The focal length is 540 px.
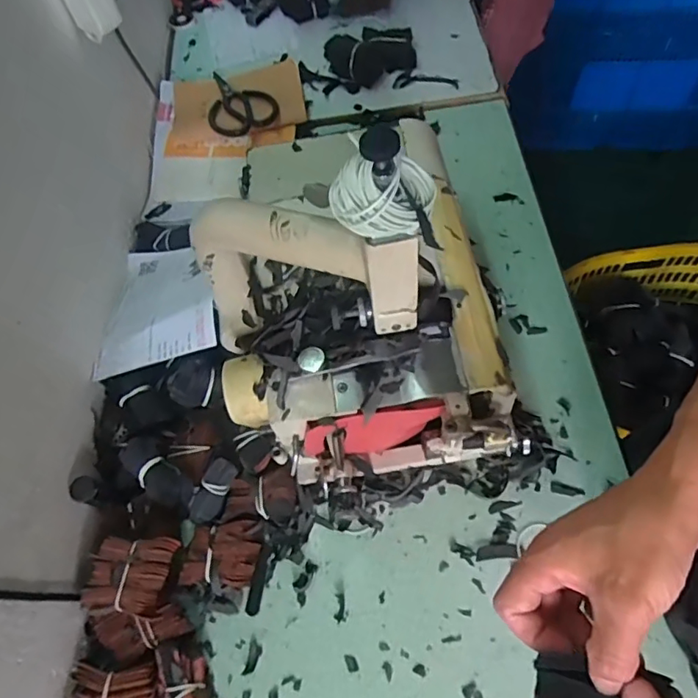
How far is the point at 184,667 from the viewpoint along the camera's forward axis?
484mm

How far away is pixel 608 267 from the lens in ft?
4.026

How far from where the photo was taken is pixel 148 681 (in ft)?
1.564

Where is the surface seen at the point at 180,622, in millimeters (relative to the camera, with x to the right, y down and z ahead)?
(-158, 257, 506)

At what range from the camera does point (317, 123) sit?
0.807 metres

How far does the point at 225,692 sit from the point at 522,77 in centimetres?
164.8

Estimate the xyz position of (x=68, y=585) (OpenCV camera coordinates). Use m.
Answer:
(-0.255, 0.216, 0.490)

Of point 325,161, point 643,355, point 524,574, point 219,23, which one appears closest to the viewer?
point 524,574

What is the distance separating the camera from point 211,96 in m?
0.817

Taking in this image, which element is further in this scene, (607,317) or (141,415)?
(607,317)

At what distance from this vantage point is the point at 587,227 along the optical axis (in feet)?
5.627

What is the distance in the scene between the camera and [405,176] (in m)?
0.337

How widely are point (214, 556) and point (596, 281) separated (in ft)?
3.516

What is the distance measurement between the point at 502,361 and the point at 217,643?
378 mm

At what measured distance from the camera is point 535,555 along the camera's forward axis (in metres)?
0.316

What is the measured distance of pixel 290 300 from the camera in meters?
0.518

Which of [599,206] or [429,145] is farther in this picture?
[599,206]

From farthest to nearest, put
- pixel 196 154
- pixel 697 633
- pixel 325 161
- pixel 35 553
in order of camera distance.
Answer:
pixel 196 154 > pixel 325 161 > pixel 35 553 > pixel 697 633

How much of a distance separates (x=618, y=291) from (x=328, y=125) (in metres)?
0.827

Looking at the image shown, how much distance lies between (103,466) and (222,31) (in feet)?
2.505

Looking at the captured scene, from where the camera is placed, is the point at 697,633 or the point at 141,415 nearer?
the point at 697,633

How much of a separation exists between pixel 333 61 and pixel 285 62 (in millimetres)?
77

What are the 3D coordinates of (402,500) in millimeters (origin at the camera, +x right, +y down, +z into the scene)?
(55, 157, 558)
